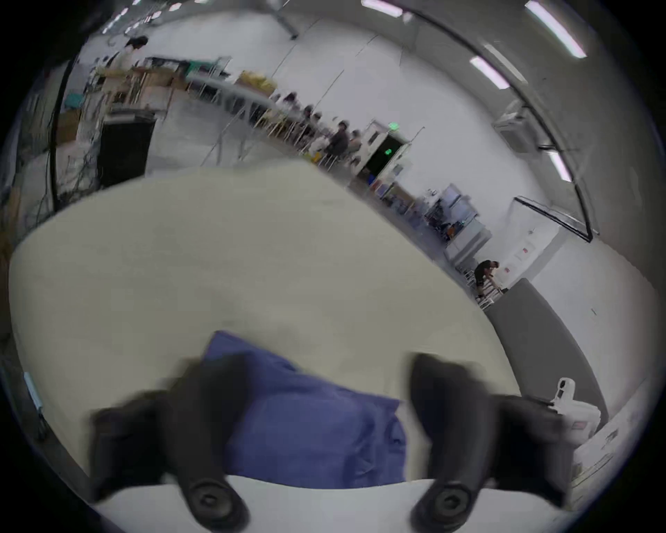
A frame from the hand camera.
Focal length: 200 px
Is it pixel (455, 187) or pixel (476, 306) that's farther from the camera?
Answer: Pixel (455, 187).
Would pixel (406, 125) be farther from the viewpoint than pixel (449, 210)? Answer yes or no.
Answer: No.
Where along the depth axis is pixel (288, 257), counting from the camera?
Answer: 0.42 meters.
Please tell me the depth of pixel (498, 241) as seen from the camera.
Answer: 6.30 meters.
